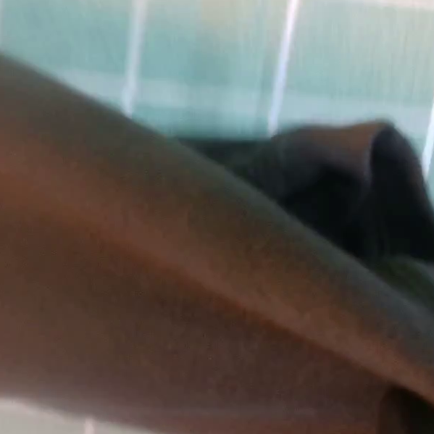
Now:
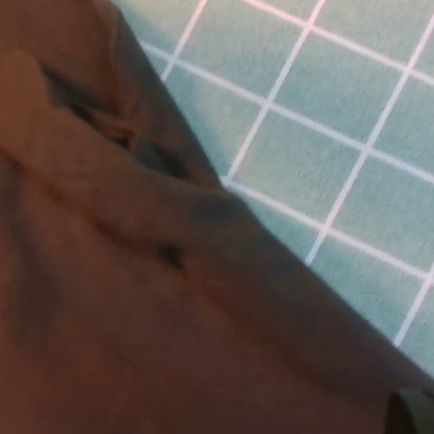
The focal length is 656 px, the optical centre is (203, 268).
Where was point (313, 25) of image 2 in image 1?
out of view
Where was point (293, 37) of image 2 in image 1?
out of view
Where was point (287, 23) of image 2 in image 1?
out of view
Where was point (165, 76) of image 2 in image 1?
out of view
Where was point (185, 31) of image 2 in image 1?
out of view
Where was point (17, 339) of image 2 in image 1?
out of view
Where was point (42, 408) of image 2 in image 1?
out of view
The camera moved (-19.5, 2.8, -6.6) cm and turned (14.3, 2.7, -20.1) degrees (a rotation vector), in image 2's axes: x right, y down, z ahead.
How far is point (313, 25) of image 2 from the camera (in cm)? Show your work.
Match in image 1: out of view, so can't triangulate
Estimated depth ~ 29.8 cm
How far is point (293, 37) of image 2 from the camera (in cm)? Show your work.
Match in image 1: out of view, so can't triangulate
Estimated depth ~ 29.8 cm
